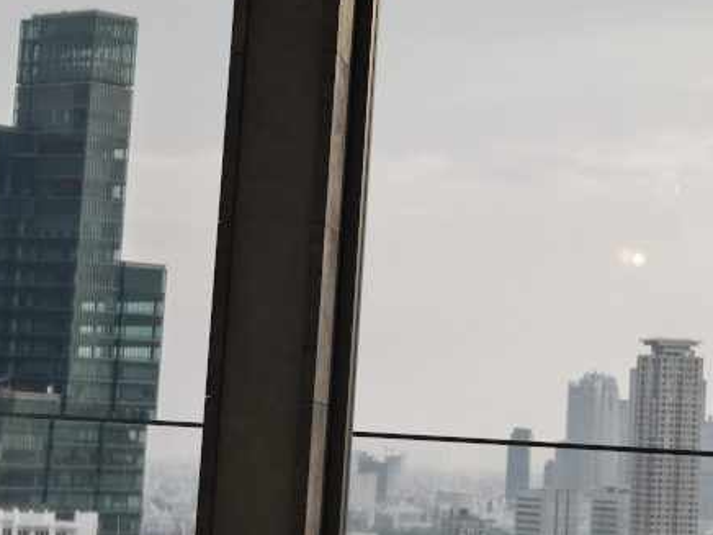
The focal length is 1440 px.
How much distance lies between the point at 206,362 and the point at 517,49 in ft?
5.17

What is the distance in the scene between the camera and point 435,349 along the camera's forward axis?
16.6 ft

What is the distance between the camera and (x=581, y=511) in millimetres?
4859

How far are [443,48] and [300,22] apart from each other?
54 centimetres

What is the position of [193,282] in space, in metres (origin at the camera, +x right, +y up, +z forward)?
(-0.59, -0.06, 5.28)

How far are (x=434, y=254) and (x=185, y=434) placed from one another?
1.11 metres

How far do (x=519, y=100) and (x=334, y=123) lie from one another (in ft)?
2.21

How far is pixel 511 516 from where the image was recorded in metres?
4.91

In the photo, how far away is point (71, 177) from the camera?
214 inches

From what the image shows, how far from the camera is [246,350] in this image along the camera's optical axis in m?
4.92

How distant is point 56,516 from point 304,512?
106 cm

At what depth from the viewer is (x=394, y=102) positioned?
5.23m

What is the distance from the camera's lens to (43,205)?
5.46 m

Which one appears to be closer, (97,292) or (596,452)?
(596,452)

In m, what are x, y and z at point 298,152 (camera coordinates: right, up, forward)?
(-0.20, 0.39, 4.99)

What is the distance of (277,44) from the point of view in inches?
200

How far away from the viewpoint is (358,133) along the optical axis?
519 cm

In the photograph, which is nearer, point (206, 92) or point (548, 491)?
point (548, 491)

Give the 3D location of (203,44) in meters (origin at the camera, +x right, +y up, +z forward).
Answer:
(-0.57, 0.82, 5.42)

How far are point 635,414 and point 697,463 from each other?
0.26 m

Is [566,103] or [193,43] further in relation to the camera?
[193,43]
